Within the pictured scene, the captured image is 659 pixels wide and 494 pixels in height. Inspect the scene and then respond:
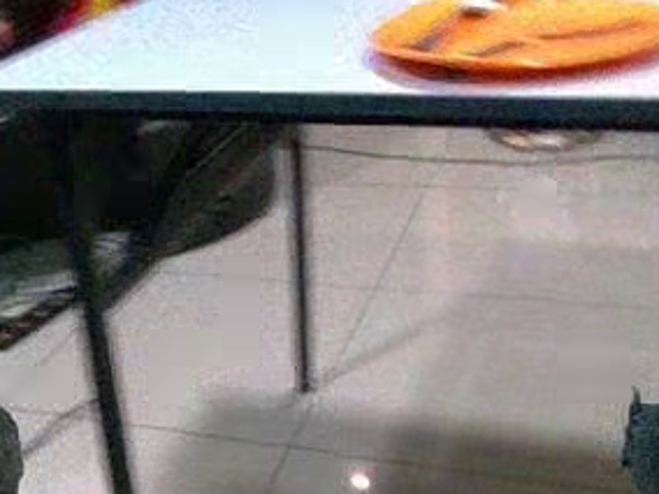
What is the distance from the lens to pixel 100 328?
86.1 cm

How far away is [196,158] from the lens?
2.980 feet

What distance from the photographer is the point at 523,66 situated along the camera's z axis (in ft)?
2.020

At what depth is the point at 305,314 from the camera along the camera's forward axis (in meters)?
1.393

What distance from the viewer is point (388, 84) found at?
0.641 metres

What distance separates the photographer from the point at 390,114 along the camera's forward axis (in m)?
0.635

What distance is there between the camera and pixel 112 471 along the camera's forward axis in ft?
2.996
